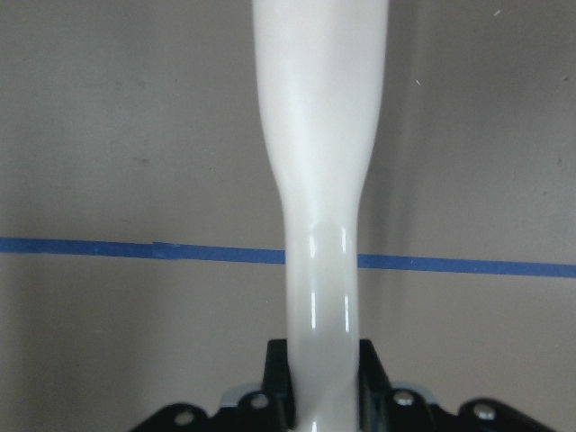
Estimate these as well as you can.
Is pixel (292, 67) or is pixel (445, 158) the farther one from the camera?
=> pixel (445, 158)
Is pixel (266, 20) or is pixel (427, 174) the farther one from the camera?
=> pixel (427, 174)
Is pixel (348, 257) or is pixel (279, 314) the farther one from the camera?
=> pixel (279, 314)
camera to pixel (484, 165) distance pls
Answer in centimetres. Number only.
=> 27.4
